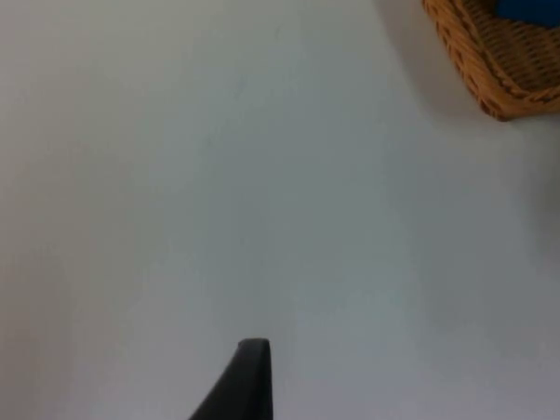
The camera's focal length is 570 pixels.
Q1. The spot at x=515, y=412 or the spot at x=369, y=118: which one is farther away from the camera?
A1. The farther one is the spot at x=369, y=118.

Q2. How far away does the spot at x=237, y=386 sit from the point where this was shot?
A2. Depth: 9.3 cm.

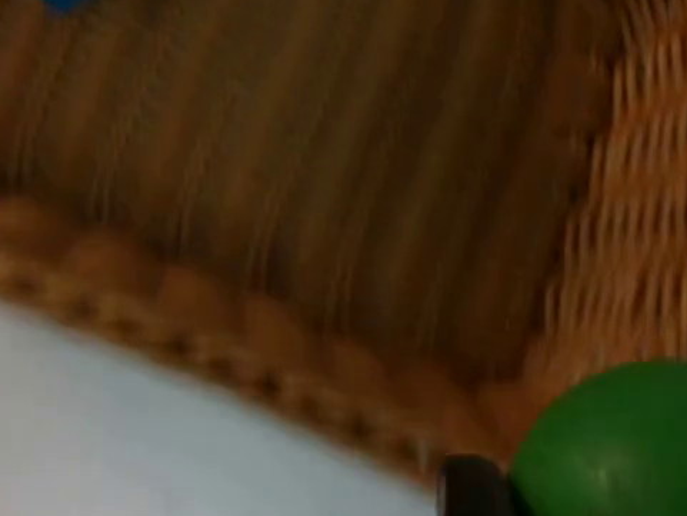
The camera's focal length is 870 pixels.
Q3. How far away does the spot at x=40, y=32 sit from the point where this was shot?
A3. Depth: 26.7 cm.

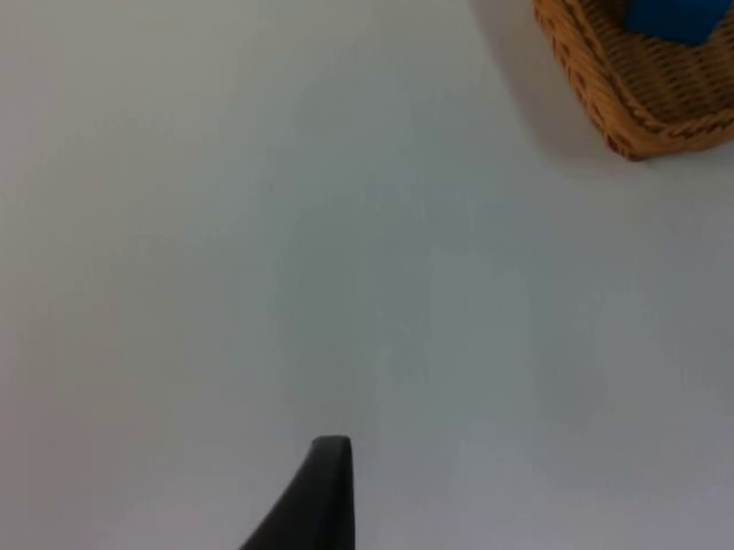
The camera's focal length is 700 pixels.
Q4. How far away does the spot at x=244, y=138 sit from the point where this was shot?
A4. Depth: 42.6 cm.

